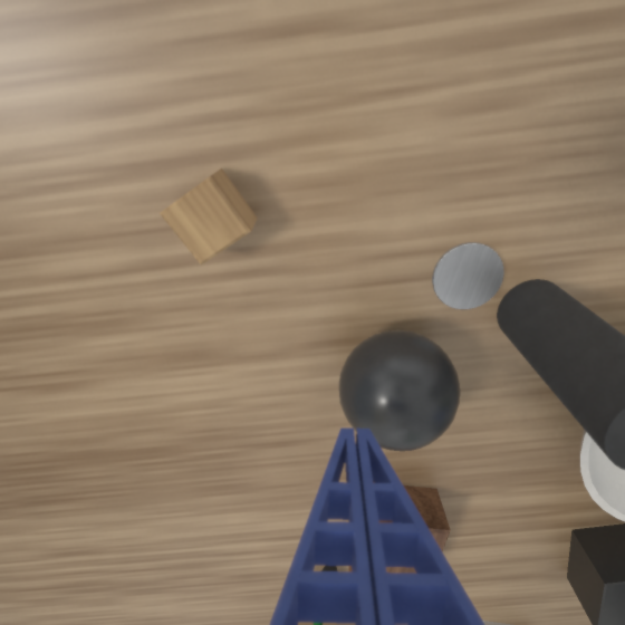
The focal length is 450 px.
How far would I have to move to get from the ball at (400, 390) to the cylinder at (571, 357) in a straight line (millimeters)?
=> 49
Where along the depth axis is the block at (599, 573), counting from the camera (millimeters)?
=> 201
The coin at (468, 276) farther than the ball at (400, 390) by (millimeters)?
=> 23
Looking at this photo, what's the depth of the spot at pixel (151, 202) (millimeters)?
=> 155
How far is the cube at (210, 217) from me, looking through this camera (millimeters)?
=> 137
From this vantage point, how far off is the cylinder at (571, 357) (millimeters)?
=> 126
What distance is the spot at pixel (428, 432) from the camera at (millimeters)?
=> 144
